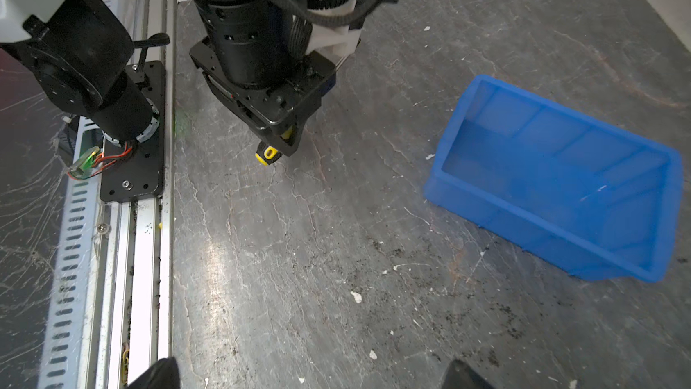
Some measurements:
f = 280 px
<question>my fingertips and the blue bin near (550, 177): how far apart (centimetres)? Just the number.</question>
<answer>35.9</answer>
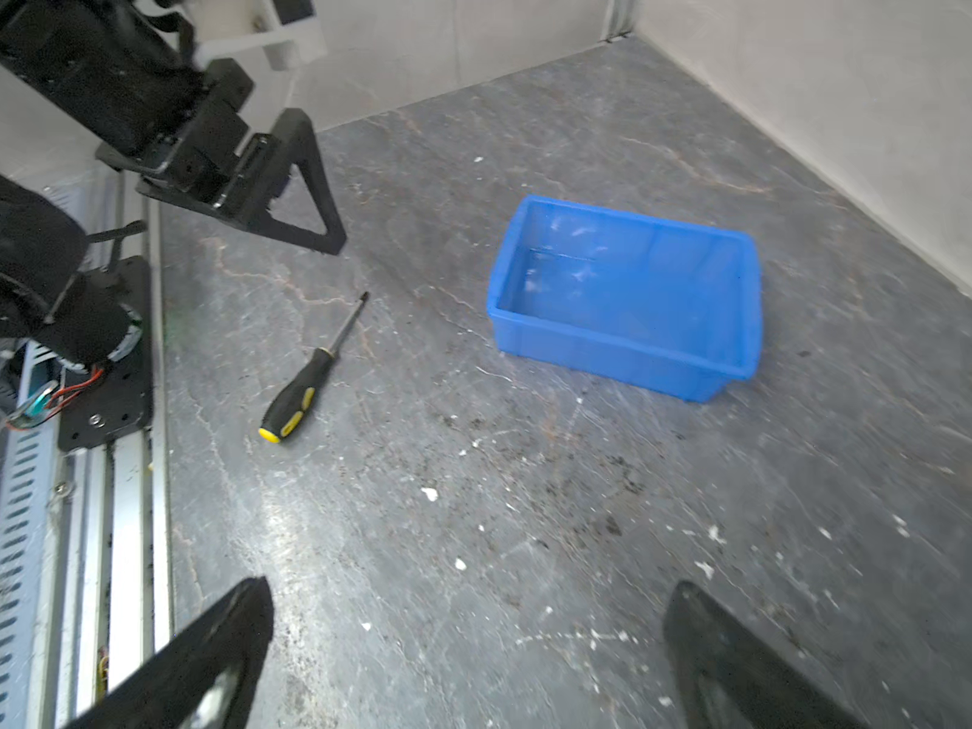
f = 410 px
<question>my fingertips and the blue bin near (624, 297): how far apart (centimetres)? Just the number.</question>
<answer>34.2</answer>
